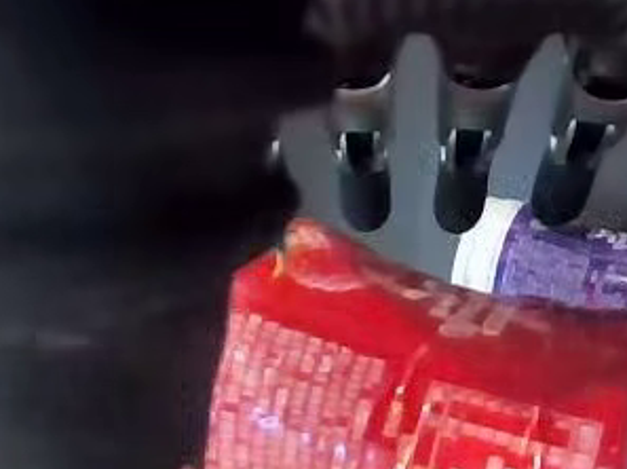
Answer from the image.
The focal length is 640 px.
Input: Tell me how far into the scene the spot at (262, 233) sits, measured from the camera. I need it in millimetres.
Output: 60mm or so.
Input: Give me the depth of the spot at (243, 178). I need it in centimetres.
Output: Approximately 5.7cm.
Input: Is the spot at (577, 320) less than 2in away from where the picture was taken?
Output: no
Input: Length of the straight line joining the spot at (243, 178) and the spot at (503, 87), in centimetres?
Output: ~9.7cm
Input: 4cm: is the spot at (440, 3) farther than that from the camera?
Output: yes
